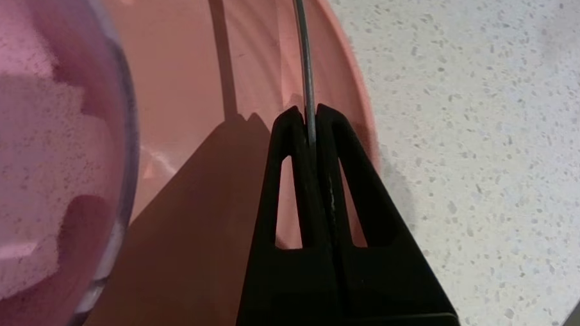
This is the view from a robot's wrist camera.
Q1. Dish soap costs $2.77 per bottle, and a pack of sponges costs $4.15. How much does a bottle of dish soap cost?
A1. A bottle of dish soap costs $2.77.

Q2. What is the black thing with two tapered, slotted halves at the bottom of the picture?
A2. It is a gripper holding a thin metal piece.

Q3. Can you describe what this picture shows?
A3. A black gripper holds a thin metal object over a pink dish on a speckled white surface, with another pink, glossy dish at the left.

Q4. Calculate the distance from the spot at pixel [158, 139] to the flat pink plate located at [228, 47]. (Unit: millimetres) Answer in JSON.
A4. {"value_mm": 44}

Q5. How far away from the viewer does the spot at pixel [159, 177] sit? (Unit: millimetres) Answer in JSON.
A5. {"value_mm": 135}

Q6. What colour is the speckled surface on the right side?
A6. White with grey specks

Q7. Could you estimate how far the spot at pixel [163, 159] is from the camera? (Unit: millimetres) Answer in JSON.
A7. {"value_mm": 137}

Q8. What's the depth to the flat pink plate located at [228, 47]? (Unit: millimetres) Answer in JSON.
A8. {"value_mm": 153}

